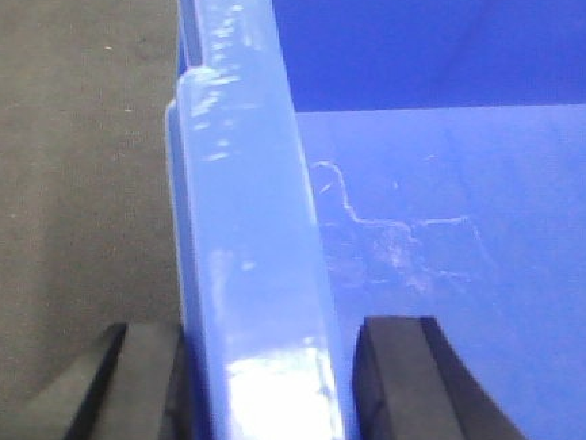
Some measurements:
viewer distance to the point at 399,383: 9.0 centimetres.
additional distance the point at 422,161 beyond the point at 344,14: 5.9 centimetres.
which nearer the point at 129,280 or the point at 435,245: The point at 435,245.
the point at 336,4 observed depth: 27.2 centimetres.
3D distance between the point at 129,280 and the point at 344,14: 37.8 centimetres.
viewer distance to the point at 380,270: 30.7 centimetres.
